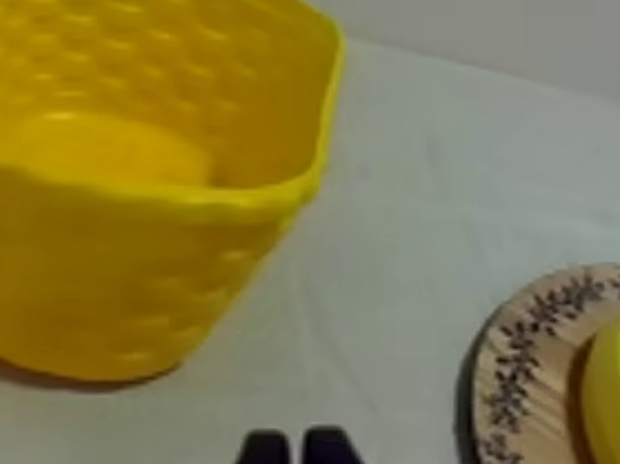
Q: Tell me how far it is between the point at (x=118, y=49) and the point at (x=72, y=180).
(1) 416 mm
(2) 235 mm
A: (2)
Q: how far away is the point at (x=72, y=180) from the camera in this shot
(1) 409 mm
(2) 271 mm
A: (2)
Q: nearer the camera? the point at (x=56, y=27) or the point at (x=341, y=174)
(1) the point at (x=56, y=27)
(2) the point at (x=341, y=174)
A: (1)
Q: Please verify whether the lens is less than 1000 mm from the point at (x=118, y=49).
(1) No
(2) Yes
A: (2)
Q: How far away from the viewer does the point at (x=441, y=414) sit?
(1) 398 mm
(2) 633 mm
(3) 1004 mm
(4) 251 mm
A: (1)
Q: From the camera's point of view, which is nearer: the point at (x=332, y=398) or the point at (x=267, y=229)?
(1) the point at (x=267, y=229)
(2) the point at (x=332, y=398)
A: (1)
Q: Give the 3D distance separating the point at (x=341, y=174) and the point at (x=267, y=229).
(1) 393 mm
(2) 232 mm
A: (2)
Q: For the log: distance between the point at (x=441, y=414) and the point at (x=332, y=398)?
(1) 27 mm
(2) 54 mm
(3) 14 mm
(4) 7 mm
A: (2)
